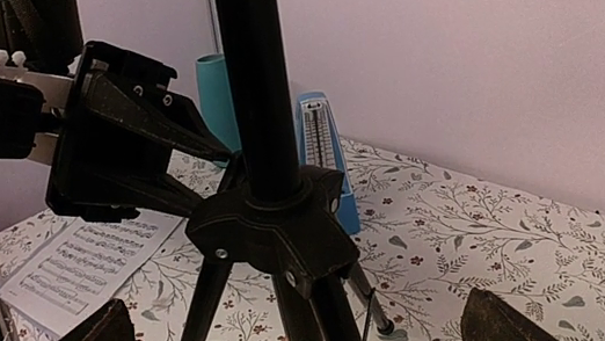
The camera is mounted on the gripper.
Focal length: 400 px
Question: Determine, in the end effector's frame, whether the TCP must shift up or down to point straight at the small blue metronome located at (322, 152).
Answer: Shift down.

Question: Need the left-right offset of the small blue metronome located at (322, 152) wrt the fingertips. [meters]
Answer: Maybe 0.038 meters to the right.

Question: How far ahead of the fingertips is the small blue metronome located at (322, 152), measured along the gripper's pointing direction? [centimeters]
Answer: 39.5 centimeters in the pointing direction.

